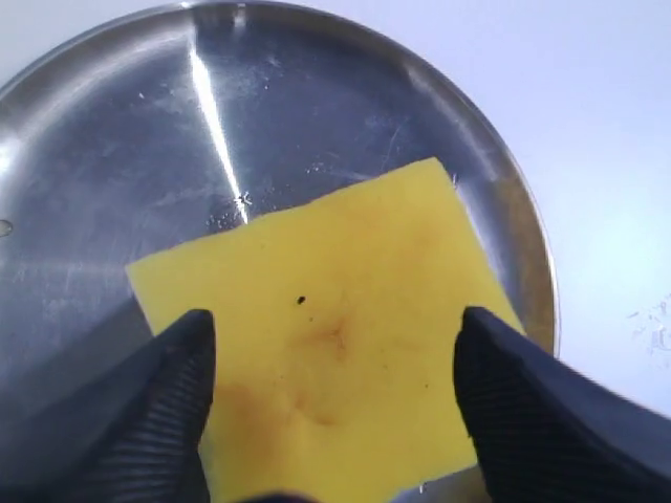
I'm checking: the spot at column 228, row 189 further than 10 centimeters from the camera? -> yes
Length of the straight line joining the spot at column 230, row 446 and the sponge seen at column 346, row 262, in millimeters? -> Close to 66 millimeters.
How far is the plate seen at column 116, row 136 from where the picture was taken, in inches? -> Looks like 9.1 inches.
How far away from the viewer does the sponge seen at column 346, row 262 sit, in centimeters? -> Roughly 17.3 centimeters.
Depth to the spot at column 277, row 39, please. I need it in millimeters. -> About 250 millimeters from the camera.
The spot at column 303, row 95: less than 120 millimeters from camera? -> no
